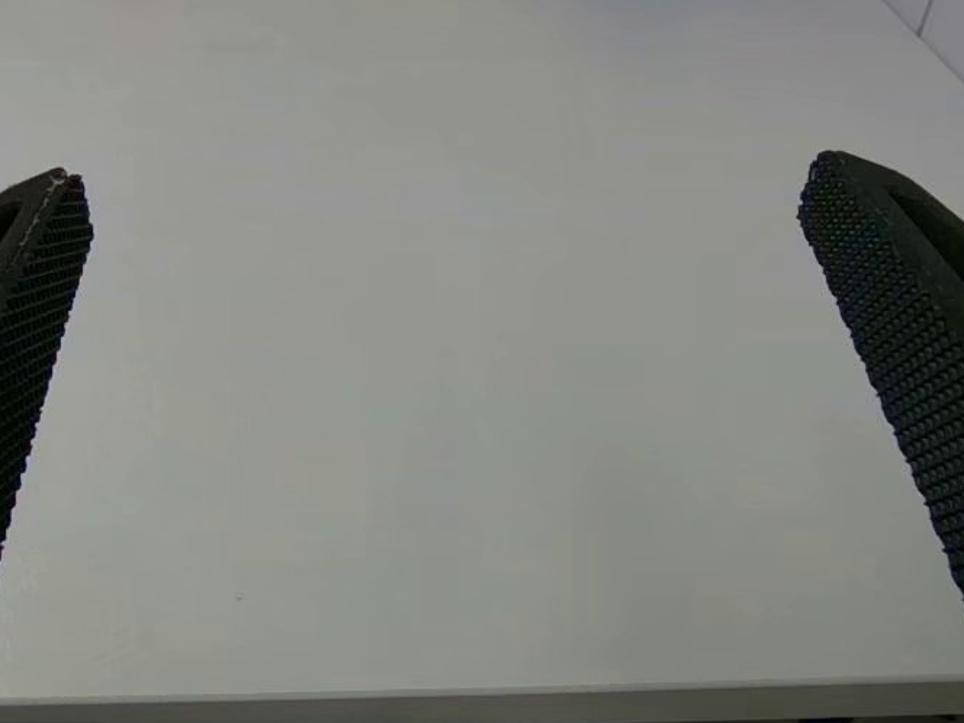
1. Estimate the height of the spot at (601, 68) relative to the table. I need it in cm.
0.0
